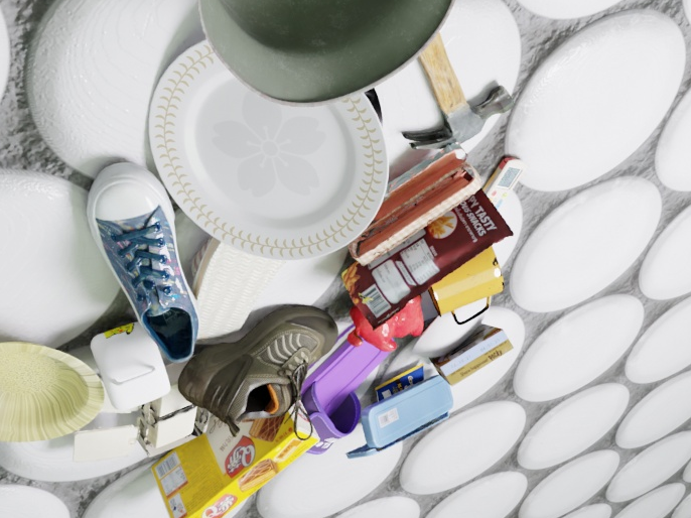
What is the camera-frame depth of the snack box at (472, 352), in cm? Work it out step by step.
Edge pixels: (439, 375), (504, 332)
Physical size parallel to the image plane: about 11.4 cm
Size in the image = sqrt((504 - 439)^2 + (375 - 332)^2) = 78 px
Focal length: about 920 px
Distance from the camera = focal length * physical size / size in the image = 920 * 11.4 / 78 = 134.5 cm
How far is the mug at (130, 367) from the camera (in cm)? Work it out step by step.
Edge pixels: (115, 327), (144, 405)
Physical size parallel to the image plane: about 9.5 cm
Size in the image = sqrt((144 - 115)^2 + (405 - 327)^2) = 83 px
Distance from the camera = focal length * physical size / size in the image = 920 * 9.5 / 83 = 105.3 cm
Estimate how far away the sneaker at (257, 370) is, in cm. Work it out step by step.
Edge pixels: (186, 399), (335, 321)
Physical size parallel to the image plane: about 21.1 cm
Size in the image = sqrt((335 - 186)^2 + (399 - 321)^2) = 168 px
Distance from the camera = focal length * physical size / size in the image = 920 * 21.1 / 168 = 115.5 cm
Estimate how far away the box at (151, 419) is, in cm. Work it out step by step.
Edge pixels: (74, 460), (189, 402)
Physical size parallel to the image plane: about 16.6 cm
Size in the image = sqrt((189 - 74)^2 + (460 - 402)^2) = 129 px
Distance from the camera = focal length * physical size / size in the image = 920 * 16.6 / 129 = 118.4 cm
